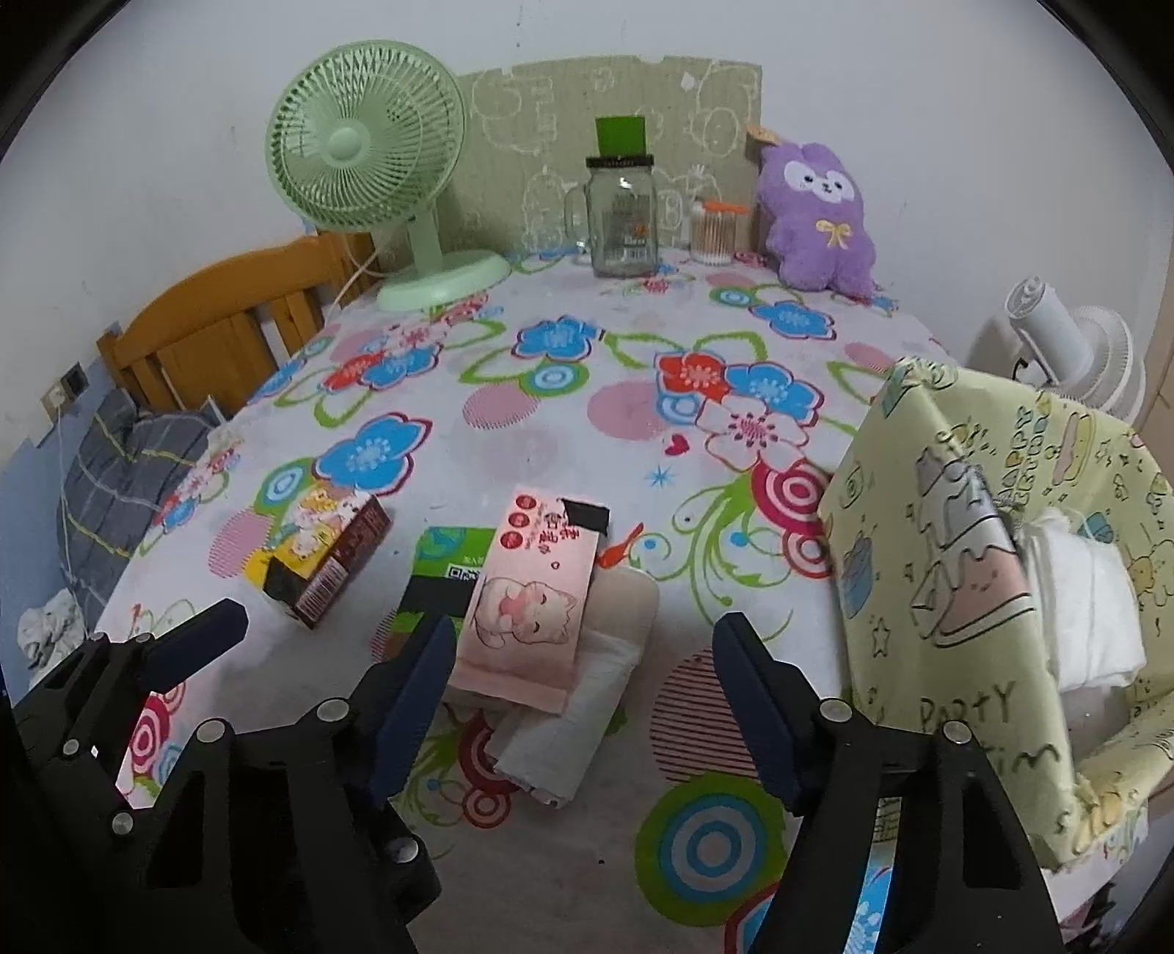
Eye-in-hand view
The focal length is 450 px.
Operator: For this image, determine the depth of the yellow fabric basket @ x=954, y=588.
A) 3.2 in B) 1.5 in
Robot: A
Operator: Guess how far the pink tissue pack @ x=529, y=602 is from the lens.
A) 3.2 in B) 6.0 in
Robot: B
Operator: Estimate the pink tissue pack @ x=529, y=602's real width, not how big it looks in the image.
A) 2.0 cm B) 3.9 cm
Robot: B
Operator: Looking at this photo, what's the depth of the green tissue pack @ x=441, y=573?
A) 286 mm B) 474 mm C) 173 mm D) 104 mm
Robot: C
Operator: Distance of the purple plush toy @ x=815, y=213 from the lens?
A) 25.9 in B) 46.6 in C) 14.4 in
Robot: C
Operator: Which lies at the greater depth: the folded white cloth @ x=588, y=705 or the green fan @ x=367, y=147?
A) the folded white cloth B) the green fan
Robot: B
